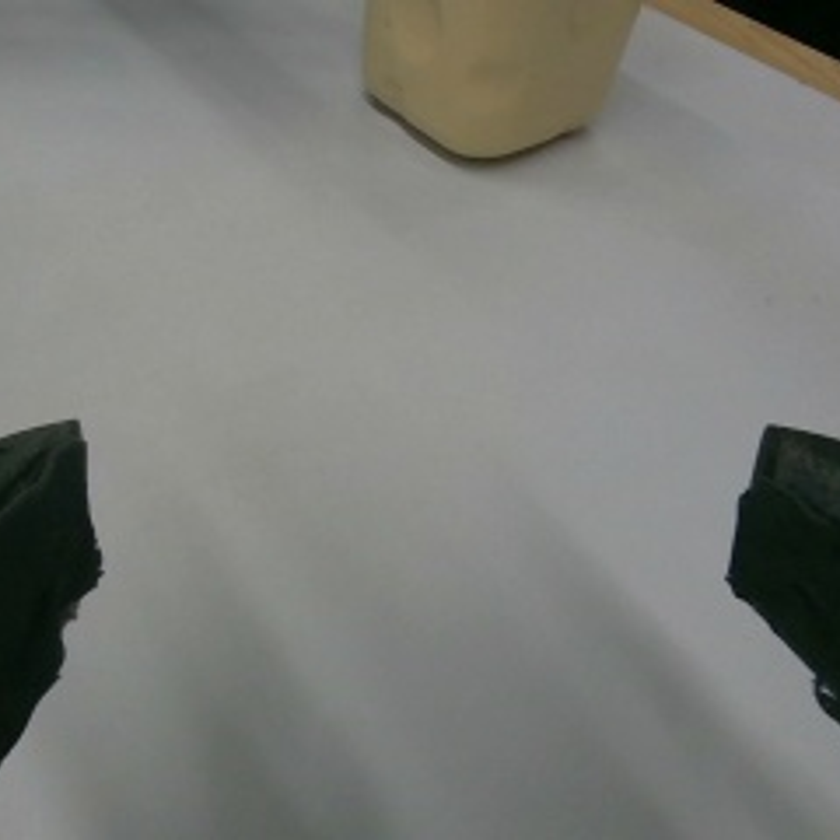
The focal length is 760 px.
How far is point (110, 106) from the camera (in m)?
0.306
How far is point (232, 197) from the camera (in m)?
0.273
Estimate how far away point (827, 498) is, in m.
0.076
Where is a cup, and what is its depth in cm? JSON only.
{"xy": [495, 61], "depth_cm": 26.1}
